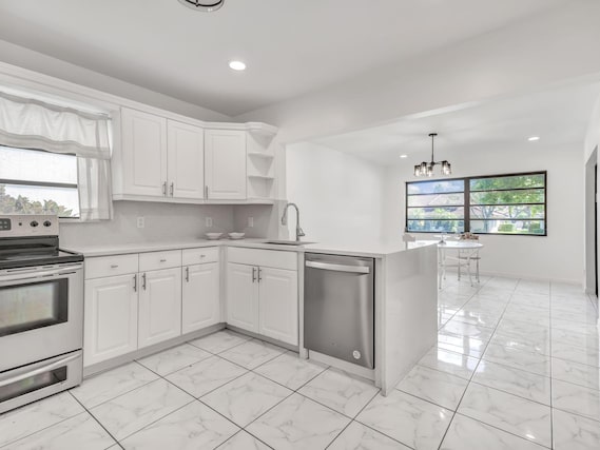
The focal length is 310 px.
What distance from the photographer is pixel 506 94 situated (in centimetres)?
219

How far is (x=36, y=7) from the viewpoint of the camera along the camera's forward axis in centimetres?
207

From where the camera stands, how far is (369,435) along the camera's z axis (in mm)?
1630

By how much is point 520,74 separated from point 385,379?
7.63ft

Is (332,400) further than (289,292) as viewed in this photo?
No

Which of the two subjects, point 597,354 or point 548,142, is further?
point 548,142

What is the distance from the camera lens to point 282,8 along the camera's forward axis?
6.73 ft

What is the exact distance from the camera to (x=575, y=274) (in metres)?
5.26

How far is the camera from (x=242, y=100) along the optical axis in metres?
3.61

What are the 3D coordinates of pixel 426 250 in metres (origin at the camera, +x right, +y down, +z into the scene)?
(1.11, 0.22, 2.64)

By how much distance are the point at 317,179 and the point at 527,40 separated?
3.49 metres

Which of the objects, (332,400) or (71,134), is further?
(71,134)

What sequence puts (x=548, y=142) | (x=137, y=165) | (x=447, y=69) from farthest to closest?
(x=548, y=142)
(x=137, y=165)
(x=447, y=69)

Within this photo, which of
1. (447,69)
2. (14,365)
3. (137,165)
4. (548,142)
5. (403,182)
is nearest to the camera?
(14,365)

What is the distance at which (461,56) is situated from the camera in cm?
236

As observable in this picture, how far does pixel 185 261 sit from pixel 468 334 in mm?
2849

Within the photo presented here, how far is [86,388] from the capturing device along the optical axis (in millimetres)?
2161

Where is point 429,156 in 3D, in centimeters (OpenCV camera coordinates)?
(284, -149, 658)

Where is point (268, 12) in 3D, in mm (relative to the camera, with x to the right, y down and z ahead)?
(-210, -1440, 2087)

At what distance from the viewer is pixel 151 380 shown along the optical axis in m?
2.24

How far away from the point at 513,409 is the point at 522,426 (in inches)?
6.1

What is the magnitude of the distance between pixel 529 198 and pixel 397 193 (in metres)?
2.65

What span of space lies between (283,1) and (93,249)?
2279 millimetres
